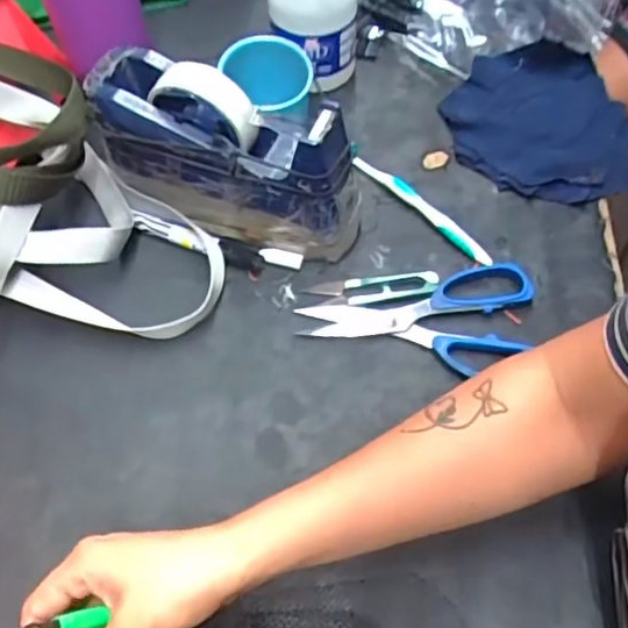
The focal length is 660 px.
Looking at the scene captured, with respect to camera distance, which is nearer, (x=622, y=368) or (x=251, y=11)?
(x=622, y=368)

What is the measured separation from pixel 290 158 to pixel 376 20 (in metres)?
0.262

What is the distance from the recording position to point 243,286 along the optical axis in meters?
0.512

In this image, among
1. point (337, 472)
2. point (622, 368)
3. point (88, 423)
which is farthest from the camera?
point (88, 423)

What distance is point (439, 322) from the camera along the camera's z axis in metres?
0.490

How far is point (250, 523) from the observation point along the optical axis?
35.5 centimetres

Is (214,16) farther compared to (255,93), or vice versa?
(214,16)

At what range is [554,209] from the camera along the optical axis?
21.38 inches

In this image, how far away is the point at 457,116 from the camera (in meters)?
0.591

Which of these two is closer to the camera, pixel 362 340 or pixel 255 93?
pixel 362 340

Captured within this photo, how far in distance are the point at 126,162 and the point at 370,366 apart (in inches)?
9.67

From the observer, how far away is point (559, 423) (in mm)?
350

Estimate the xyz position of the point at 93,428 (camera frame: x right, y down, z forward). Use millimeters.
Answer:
(-154, 80, 459)

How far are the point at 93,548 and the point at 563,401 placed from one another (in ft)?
0.853

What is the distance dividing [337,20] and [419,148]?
0.129 m

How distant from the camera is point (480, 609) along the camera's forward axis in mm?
399

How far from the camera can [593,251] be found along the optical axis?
0.521 meters

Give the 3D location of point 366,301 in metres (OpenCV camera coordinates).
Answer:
(0.040, -0.009, 0.500)

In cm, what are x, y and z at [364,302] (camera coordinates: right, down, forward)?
(3.8, -0.8, 50.0)

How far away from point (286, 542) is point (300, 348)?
0.170m

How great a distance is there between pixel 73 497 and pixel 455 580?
25.4 cm

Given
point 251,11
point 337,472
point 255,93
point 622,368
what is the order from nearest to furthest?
1. point 622,368
2. point 337,472
3. point 255,93
4. point 251,11

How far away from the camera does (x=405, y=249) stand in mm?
528
